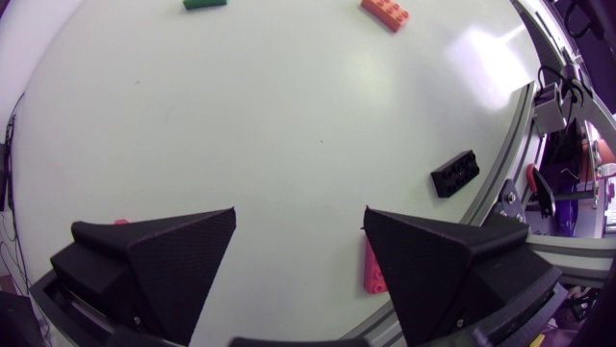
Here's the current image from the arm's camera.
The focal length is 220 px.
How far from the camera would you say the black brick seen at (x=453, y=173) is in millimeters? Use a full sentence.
From the lens, the black brick seen at (x=453, y=173) is about 193 mm away.

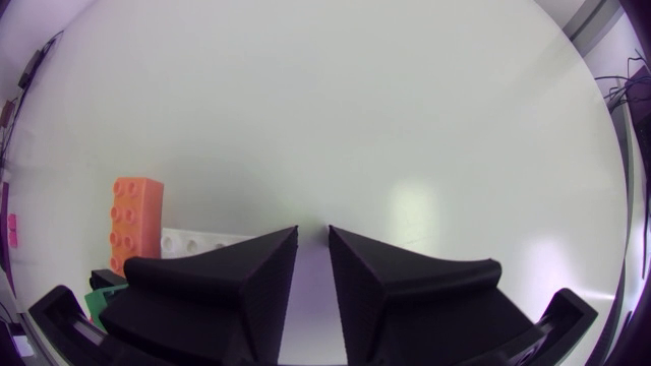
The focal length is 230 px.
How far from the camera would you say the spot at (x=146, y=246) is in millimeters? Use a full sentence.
From the lens, the spot at (x=146, y=246) is about 100 mm away.

